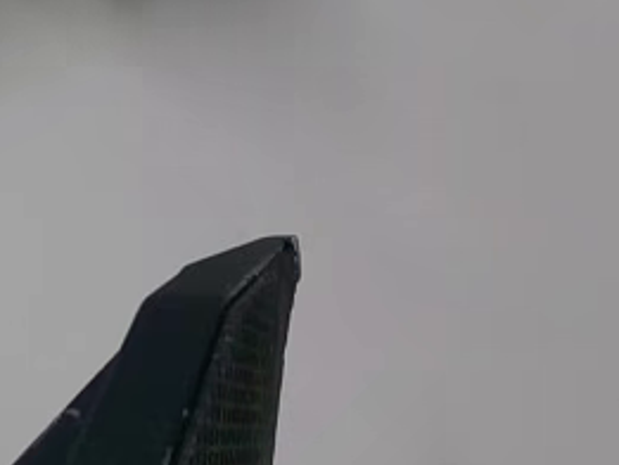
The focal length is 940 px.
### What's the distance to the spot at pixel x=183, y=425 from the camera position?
6.7cm.

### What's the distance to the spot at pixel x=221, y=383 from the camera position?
7.4cm.

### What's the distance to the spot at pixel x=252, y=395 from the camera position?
8.3cm.

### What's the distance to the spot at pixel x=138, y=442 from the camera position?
6.7cm.

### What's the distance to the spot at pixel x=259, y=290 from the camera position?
8.5cm.

